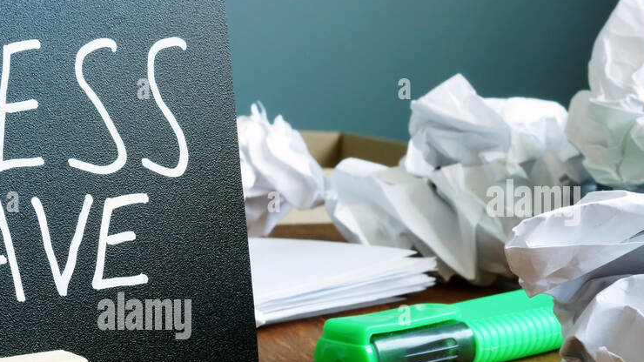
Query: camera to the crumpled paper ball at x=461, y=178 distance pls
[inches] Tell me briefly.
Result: Looking through the camera, the crumpled paper ball at x=461, y=178 is about 25.5in away.
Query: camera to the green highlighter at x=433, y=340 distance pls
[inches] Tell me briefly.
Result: Looking through the camera, the green highlighter at x=433, y=340 is about 20.7in away.
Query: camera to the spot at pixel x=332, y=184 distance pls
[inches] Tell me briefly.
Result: Looking through the camera, the spot at pixel x=332, y=184 is about 26.9in away.
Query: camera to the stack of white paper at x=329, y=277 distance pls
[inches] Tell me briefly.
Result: Looking through the camera, the stack of white paper at x=329, y=277 is about 23.0in away.
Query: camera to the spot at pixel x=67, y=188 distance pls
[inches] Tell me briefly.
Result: Looking through the camera, the spot at pixel x=67, y=188 is about 18.0in away.
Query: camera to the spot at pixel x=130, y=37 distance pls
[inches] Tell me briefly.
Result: Looking through the camera, the spot at pixel x=130, y=37 is about 18.3in away.
